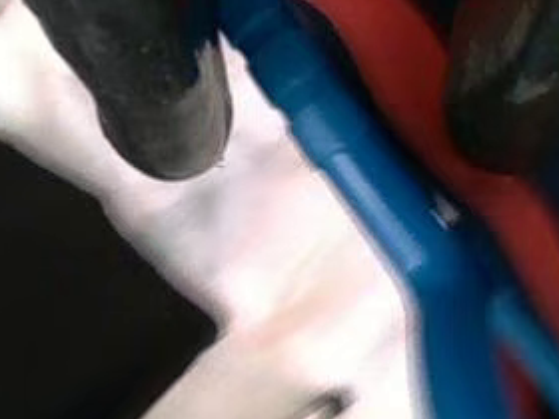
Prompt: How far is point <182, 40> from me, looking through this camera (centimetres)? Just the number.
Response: 7.3

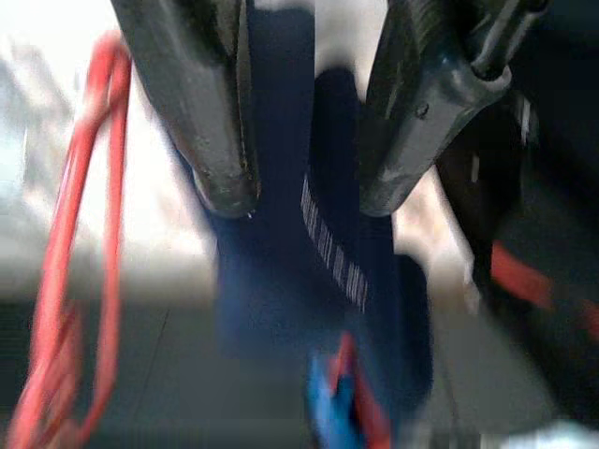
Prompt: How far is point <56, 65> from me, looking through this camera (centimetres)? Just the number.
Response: 77.7

